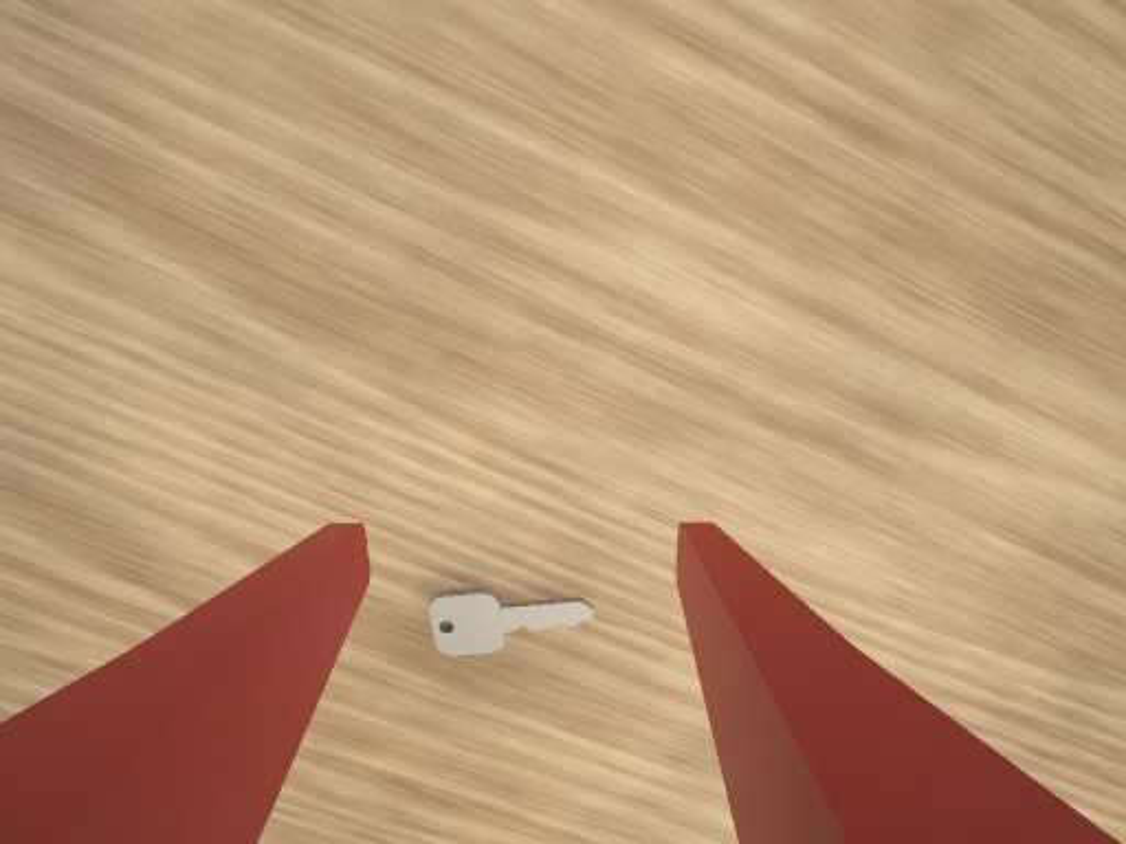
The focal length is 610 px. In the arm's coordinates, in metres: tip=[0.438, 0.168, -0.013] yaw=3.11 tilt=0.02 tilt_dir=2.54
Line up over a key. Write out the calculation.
Key: pixel (493, 618)
Spot straight below the gripper: (527, 498)
Offset right in the image ≈ -0.009 m
Offset up in the image ≈ -0.033 m
Image right, in the arm's axes = (cos(yaw), sin(yaw)) = (cos(3.11), sin(3.11)) = (-1.000, 0.032)
Image up, in the arm's axes = (-sin(yaw), cos(yaw)) = (-0.032, -1.000)
Move = offset right · image right + offset up · image up = -0.009 · (-1.000, 0.032) + (-0.033) · (-0.032, -1.000) = (0.010, 0.033) m
Goal = tip + move = (0.438, 0.168) + (0.010, 0.033) = (0.448, 0.201) m
Length of the move = √(0.010² + 0.033²) = 0.034 m
Lined up before moving (within 0.02 m)? 0.034 ≥ 0.02, so no
